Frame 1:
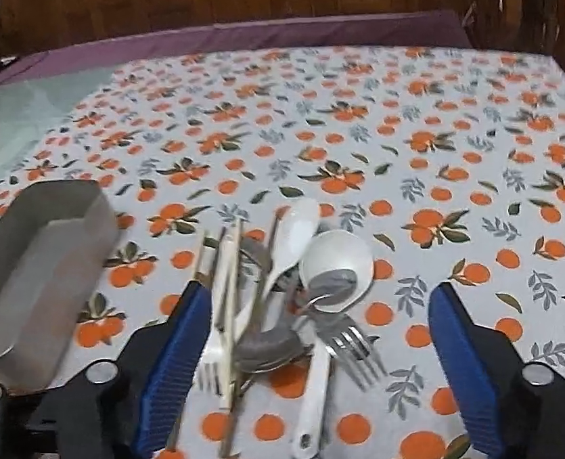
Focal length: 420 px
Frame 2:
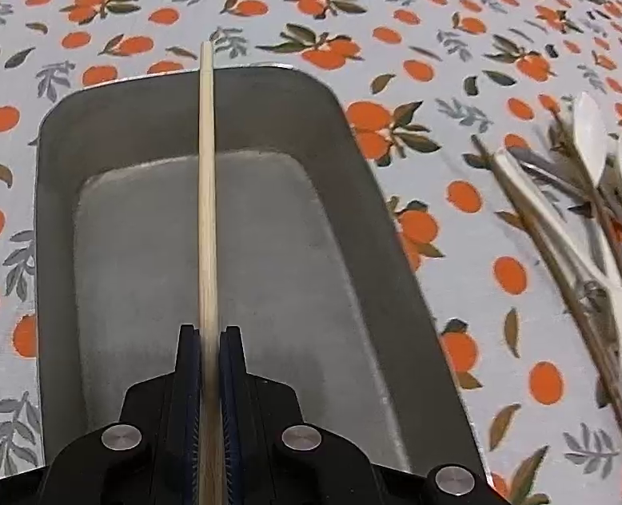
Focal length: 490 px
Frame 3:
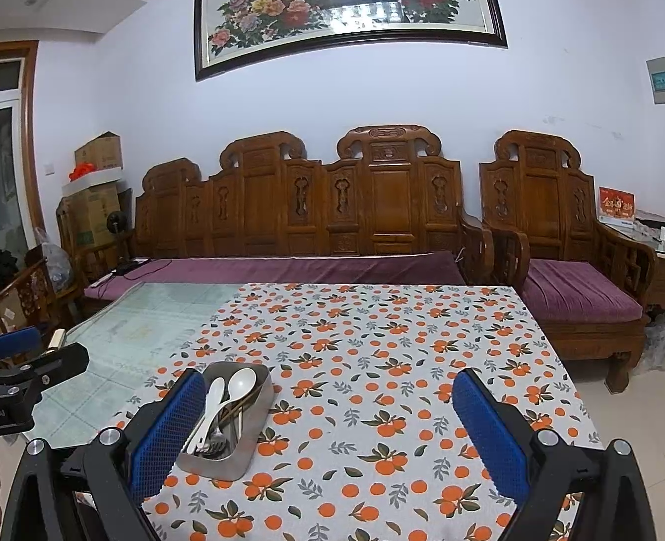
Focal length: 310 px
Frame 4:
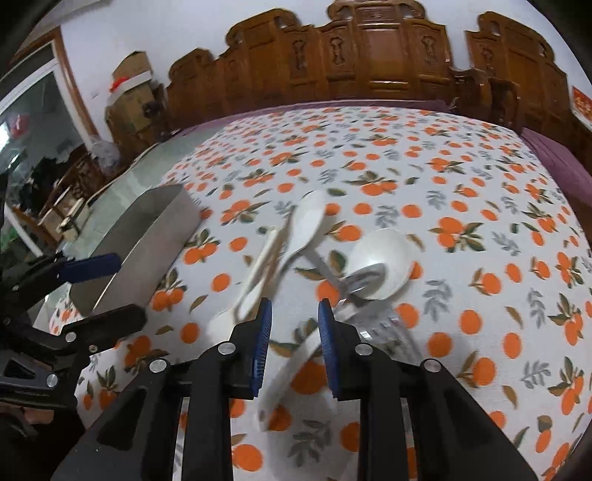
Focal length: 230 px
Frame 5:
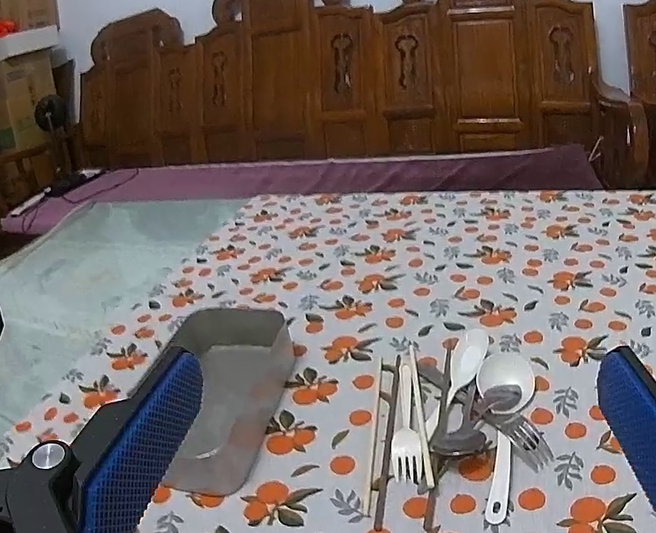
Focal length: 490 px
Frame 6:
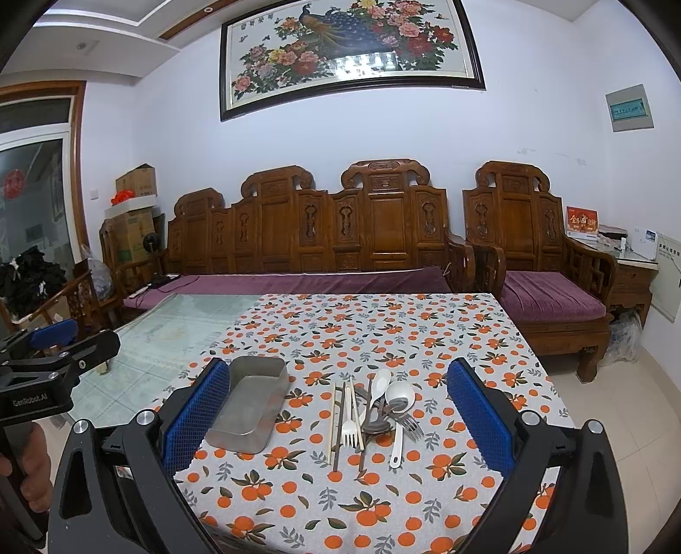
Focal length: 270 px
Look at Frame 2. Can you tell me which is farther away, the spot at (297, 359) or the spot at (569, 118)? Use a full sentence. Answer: Between the spot at (297, 359) and the spot at (569, 118), the more distant from the lens is the spot at (569, 118).
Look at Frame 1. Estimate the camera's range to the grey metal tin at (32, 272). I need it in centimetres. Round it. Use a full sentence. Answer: Along the camera's viewing axis, the grey metal tin at (32, 272) is 37 cm out.
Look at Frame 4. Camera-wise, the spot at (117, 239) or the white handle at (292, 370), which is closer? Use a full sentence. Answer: Between the white handle at (292, 370) and the spot at (117, 239), the nearer to the camera turns out to be the white handle at (292, 370).
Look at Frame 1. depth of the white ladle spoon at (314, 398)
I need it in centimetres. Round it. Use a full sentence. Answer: The camera sees the white ladle spoon at (314, 398) at a depth of 24 cm.
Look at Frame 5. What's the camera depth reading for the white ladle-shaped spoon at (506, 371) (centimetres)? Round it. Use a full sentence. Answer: Looking through the camera, the white ladle-shaped spoon at (506, 371) is about 42 cm away.
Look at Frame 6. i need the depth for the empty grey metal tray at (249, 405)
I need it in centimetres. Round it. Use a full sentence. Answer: The depth of the empty grey metal tray at (249, 405) is 45 cm.
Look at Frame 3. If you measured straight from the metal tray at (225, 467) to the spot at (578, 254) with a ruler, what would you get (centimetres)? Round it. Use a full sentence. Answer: The spot at (578, 254) lies at a distance from the metal tray at (225, 467) of about 170 cm.
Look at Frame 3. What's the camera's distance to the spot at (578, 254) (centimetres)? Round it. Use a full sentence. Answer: Relative to the camera, the spot at (578, 254) sits at a depth of 120 cm.
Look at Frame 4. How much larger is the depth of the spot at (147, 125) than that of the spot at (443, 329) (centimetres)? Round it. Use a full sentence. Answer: Seen from the camera, the spot at (147, 125) lies further off than the spot at (443, 329) by about 128 cm.
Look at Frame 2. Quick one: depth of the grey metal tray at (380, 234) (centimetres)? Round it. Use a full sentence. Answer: In camera coordinates, the grey metal tray at (380, 234) has a depth of 18 cm.
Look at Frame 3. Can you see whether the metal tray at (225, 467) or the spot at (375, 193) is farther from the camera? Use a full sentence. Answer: Measured from the camera, the farther of the metal tray at (225, 467) and the spot at (375, 193) is the spot at (375, 193).
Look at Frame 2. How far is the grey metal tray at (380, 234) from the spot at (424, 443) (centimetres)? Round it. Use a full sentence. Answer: The spot at (424, 443) lies at a distance from the grey metal tray at (380, 234) of about 8 cm.
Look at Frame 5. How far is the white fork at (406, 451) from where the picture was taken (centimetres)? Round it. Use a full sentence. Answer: Along the camera's viewing axis, the white fork at (406, 451) is 37 cm out.
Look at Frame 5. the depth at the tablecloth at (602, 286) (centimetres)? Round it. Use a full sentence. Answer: The depth of the tablecloth at (602, 286) is 53 cm.
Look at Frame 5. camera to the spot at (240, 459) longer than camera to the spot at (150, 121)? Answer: nope
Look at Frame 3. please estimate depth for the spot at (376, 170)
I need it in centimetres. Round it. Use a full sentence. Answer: In camera coordinates, the spot at (376, 170) has a depth of 145 cm.
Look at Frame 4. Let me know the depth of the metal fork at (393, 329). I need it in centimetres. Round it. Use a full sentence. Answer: The metal fork at (393, 329) appears at a camera distance of 14 cm.
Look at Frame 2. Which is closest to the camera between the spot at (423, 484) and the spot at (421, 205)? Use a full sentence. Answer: Of the spot at (423, 484) and the spot at (421, 205), the shallower in depth is the spot at (423, 484).
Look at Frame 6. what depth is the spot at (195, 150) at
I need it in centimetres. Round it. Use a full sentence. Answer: The distance between the camera and the spot at (195, 150) comes out to 171 cm.
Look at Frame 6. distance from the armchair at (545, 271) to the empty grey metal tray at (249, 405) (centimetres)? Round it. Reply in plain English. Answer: Straight-line distance, the armchair at (545, 271) to the empty grey metal tray at (249, 405): 163 cm.
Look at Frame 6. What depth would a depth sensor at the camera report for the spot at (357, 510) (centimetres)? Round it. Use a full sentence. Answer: From the lens, the spot at (357, 510) is about 24 cm away.
